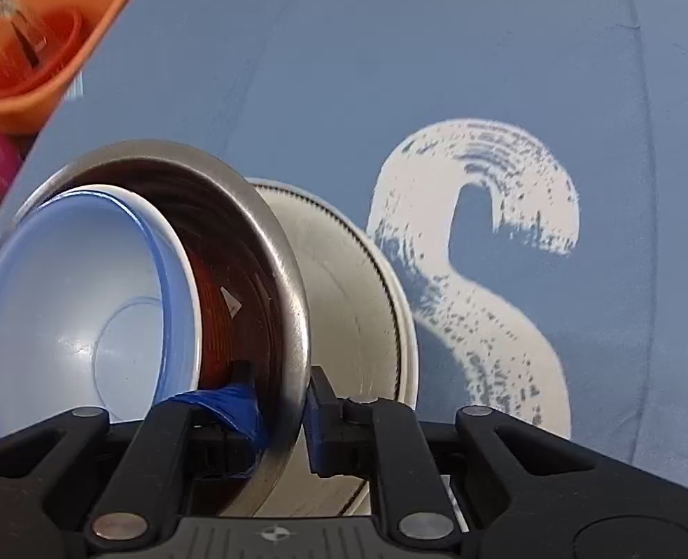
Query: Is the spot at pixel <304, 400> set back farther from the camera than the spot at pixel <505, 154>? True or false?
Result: False
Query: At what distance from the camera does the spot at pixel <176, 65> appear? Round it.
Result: 35 cm
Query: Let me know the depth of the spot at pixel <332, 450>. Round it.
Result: 10 cm
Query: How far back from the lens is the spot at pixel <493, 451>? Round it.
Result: 8 cm
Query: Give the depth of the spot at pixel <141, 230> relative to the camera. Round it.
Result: 13 cm
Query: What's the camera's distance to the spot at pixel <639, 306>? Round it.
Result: 21 cm
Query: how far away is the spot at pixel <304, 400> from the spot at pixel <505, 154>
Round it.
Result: 19 cm
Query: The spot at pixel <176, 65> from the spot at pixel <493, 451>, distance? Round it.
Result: 36 cm
